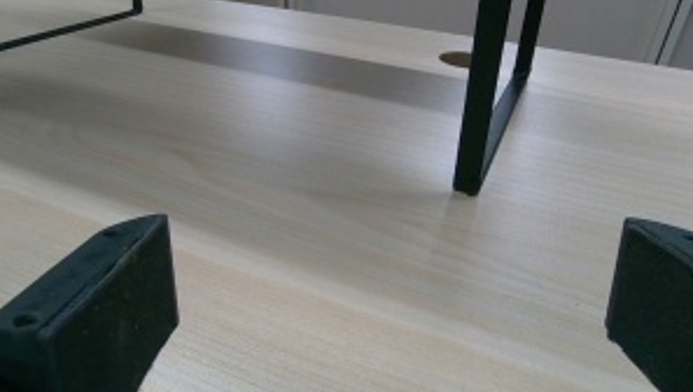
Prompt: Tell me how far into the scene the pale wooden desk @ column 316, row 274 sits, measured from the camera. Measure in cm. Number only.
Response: 18.2

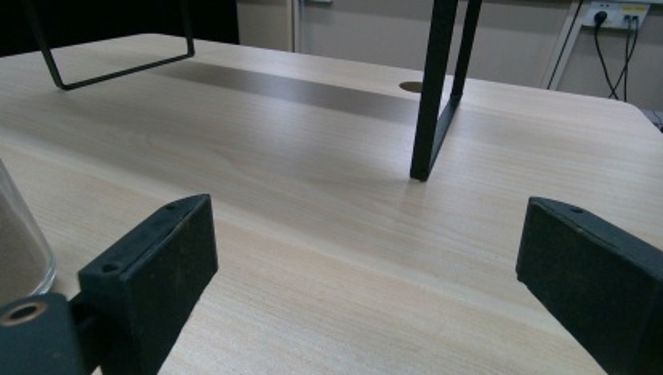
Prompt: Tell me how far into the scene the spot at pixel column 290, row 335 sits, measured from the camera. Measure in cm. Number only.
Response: 13.3

